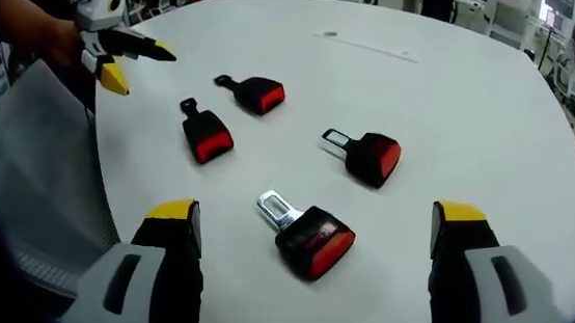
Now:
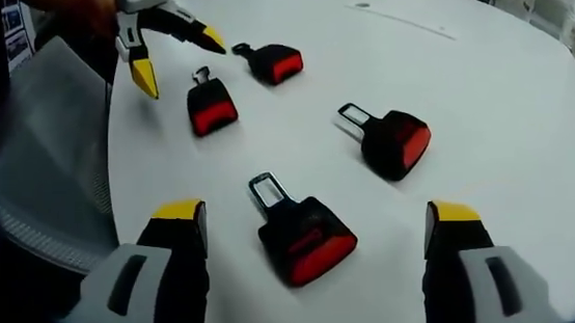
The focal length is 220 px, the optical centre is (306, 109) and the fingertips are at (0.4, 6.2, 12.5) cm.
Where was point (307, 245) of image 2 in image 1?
[318, 242]
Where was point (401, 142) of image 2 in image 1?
[378, 158]
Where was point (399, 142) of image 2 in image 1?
[376, 158]
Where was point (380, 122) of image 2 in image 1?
[358, 142]
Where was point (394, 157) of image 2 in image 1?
[375, 169]
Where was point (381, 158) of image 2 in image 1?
[363, 171]
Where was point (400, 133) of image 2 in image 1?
[376, 150]
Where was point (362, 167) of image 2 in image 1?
[347, 180]
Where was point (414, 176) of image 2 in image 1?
[390, 184]
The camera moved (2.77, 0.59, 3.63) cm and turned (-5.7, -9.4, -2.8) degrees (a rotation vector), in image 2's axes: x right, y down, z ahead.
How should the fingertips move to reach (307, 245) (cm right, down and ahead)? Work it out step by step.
Match in image 1: (318, 242)
Lens distortion: noticeable, but triangulation still works here
Corrected for the turn = (318, 242) rotated by (5.7, 9.4, 2.8) degrees = (347, 217)
Parallax in x = 347 - 307 = 40 px
Pixels from centre = 347 - 306 = 41 px
Depth = (focal length * move right - pixels from centre * move ahead) / parallax = (220 * 2.77 - 41 * 3.63) / 40 = (609.4 - 148.83) / 40 = 460.57 / 40 = 11.5 cm
Right of the camera ≈ 0.1 cm
Down from the camera ≈ 8.3 cm
From the fingertips = (right, down, depth) - fingertips = (0.1, 8.3, 11.5) - (0.4, 6.2, 12.5) = (-0.3, 2.1, -1.0) cm
Is that point where the fingertips would close? no
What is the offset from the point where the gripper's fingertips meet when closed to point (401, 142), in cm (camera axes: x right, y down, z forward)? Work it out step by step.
Match in image 1: (378, 158)
Lens distortion: too large to triangulate
Estimated depth ≈ 15.4 cm
Right of the camera ≈ 7.2 cm
Down from the camera ≈ 2.6 cm
From the fingertips = (right, down, depth) - fingertips = (7.2, 2.6, 15.4) - (0.4, 6.2, 12.5) = (6.8, -3.6, 2.9) cm
Is that point where the fingertips would close? no
